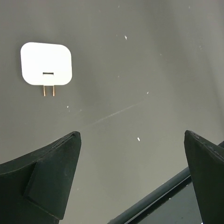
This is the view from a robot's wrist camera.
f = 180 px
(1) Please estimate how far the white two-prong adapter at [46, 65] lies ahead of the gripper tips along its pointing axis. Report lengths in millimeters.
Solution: 131
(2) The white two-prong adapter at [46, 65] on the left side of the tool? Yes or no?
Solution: yes
